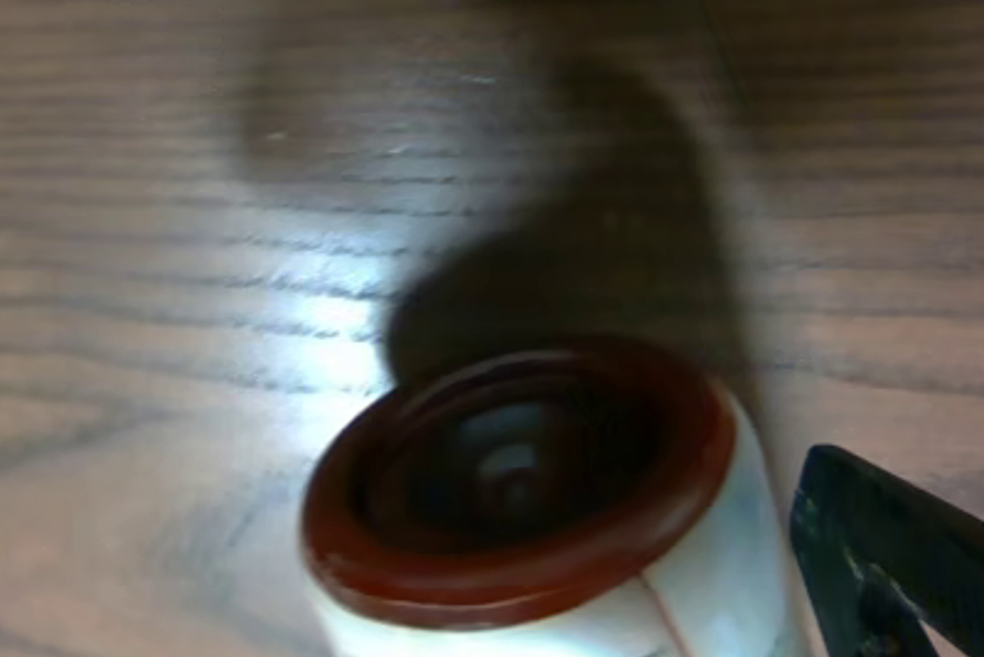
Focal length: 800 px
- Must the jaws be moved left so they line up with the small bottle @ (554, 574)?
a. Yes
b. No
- b
